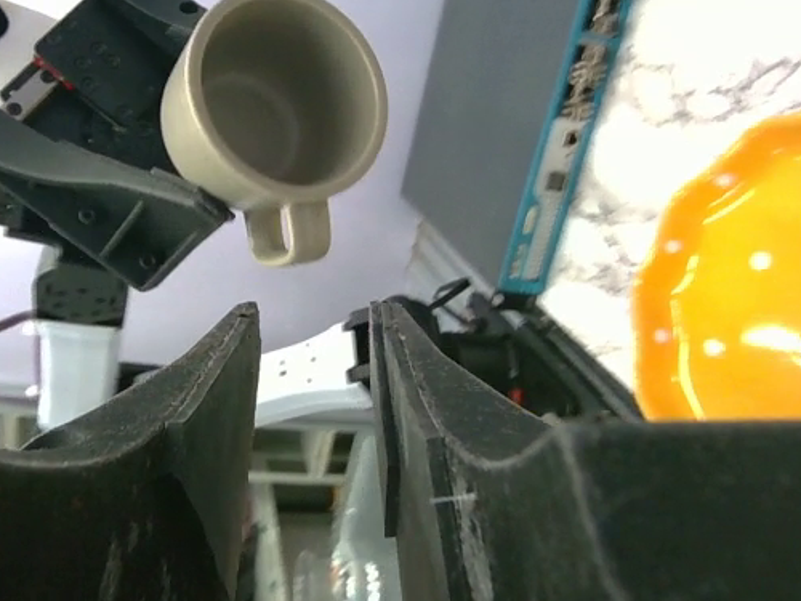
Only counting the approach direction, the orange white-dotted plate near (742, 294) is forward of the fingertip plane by 0.083 m.
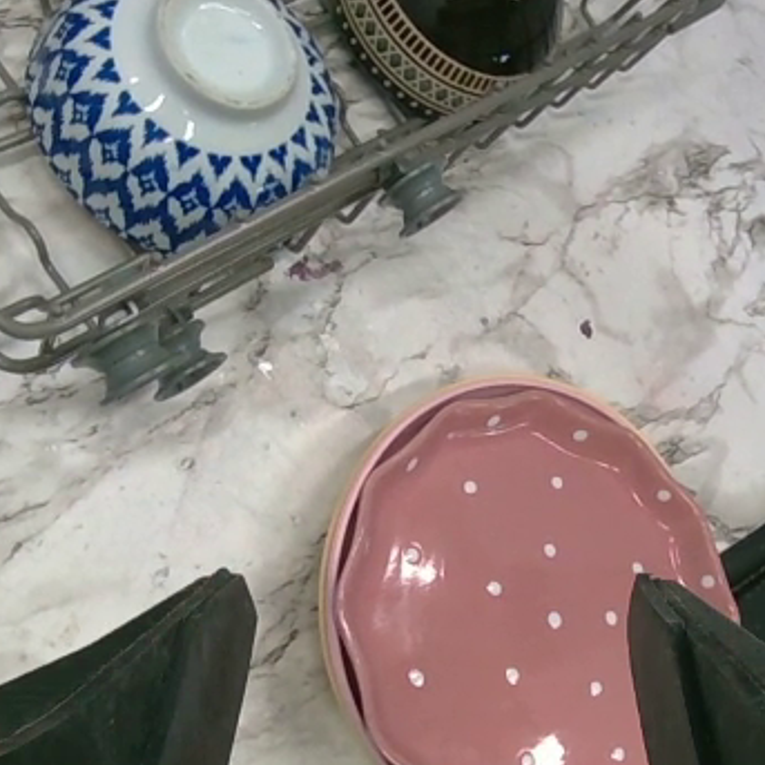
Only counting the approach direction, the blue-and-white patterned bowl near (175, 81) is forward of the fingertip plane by 0.210 m.
